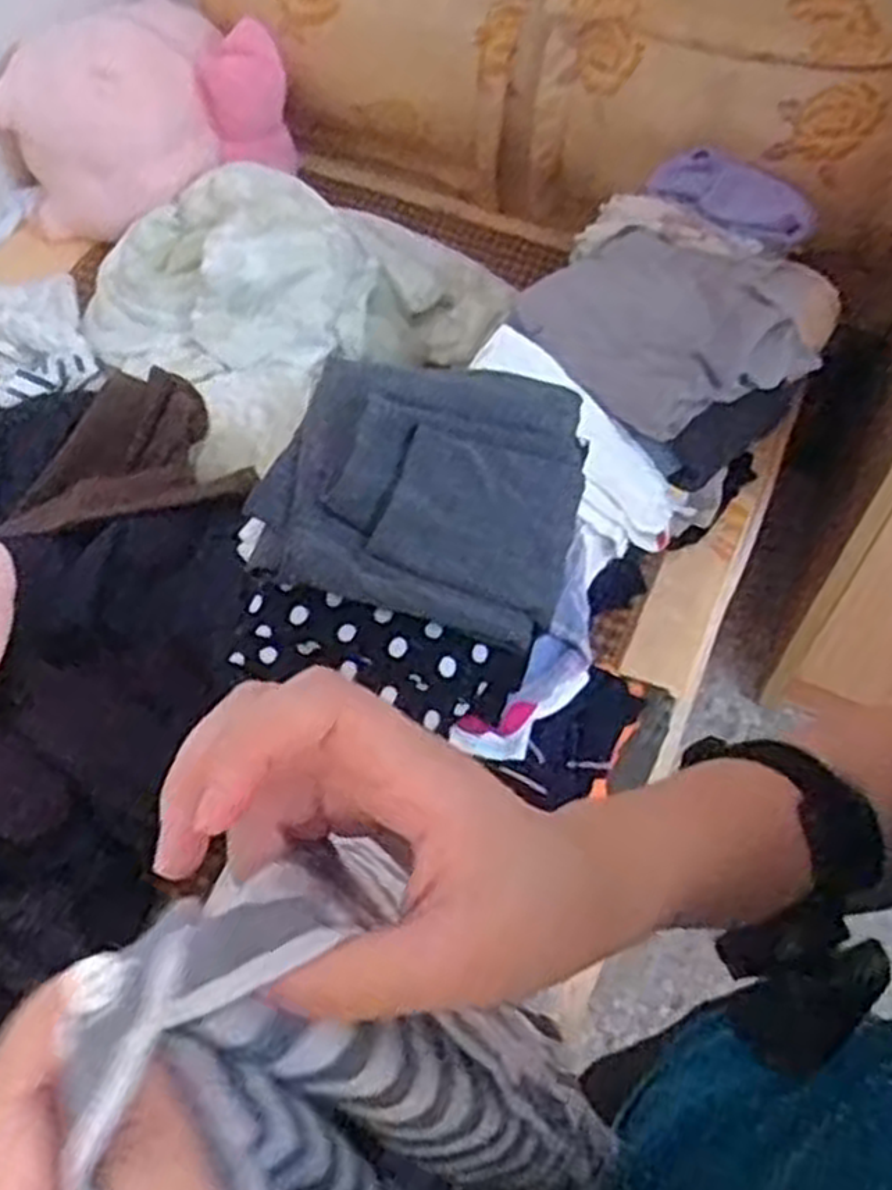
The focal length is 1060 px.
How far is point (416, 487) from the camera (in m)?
0.820
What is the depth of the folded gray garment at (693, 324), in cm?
115.0
